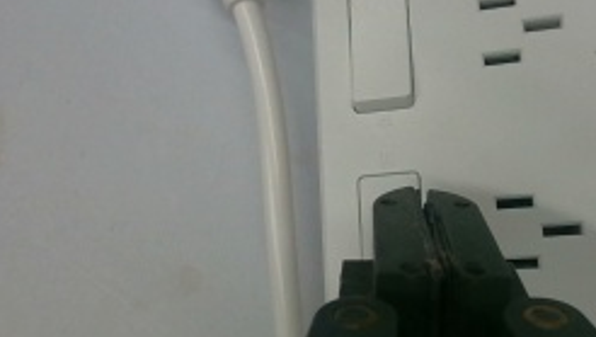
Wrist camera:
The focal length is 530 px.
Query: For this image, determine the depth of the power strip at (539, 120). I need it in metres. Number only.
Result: 0.106
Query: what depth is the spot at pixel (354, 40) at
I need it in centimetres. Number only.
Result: 12.3
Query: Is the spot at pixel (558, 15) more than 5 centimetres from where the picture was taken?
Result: Yes.
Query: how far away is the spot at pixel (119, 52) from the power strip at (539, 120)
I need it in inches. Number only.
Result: 5.0
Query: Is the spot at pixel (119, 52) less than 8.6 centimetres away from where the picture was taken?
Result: No.
